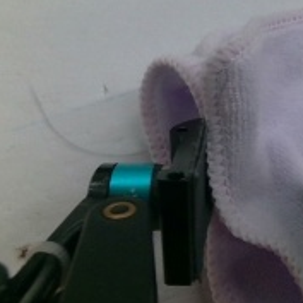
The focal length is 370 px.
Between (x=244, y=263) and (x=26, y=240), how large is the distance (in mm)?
62

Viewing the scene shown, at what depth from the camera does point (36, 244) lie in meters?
0.115

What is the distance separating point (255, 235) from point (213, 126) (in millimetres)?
29

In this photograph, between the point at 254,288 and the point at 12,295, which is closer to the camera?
the point at 12,295

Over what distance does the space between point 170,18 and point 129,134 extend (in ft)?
0.196

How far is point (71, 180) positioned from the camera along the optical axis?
0.123 m

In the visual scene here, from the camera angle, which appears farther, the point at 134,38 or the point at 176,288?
the point at 134,38

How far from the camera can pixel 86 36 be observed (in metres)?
0.148

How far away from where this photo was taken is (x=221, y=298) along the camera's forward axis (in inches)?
3.48

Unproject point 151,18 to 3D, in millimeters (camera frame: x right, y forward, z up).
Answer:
(0, 154, 55)

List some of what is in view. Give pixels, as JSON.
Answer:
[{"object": "cloth", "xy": [264, 100]}]

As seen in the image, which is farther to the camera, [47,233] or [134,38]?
[134,38]

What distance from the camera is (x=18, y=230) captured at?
117 mm

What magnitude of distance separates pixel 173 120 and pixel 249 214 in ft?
0.123

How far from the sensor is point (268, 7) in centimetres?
16.0

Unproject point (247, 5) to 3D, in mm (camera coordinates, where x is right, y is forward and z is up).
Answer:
(43, 160, 66)

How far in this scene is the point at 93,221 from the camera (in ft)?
0.226

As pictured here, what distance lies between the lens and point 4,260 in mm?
113
